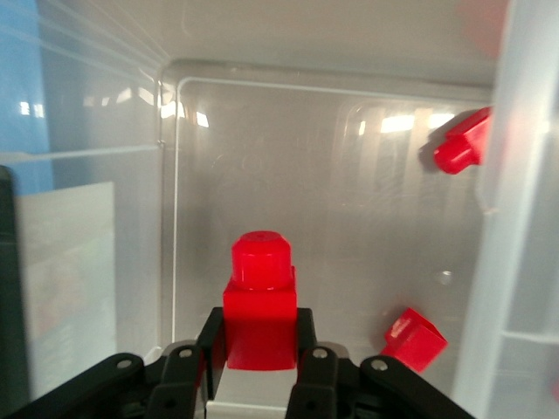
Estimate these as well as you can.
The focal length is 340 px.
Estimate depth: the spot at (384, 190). 293 mm.
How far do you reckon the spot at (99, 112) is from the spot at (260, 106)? Close to 137 mm.
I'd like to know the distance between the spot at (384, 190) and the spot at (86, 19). The distance is about 282 mm.
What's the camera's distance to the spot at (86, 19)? It's about 269 mm away.
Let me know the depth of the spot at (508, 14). 256 mm, roughly.
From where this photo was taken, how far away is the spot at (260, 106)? Its depth is about 281 mm.
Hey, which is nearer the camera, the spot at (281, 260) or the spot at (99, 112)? The spot at (281, 260), I think.
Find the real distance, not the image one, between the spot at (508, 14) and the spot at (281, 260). Approximately 268 mm.
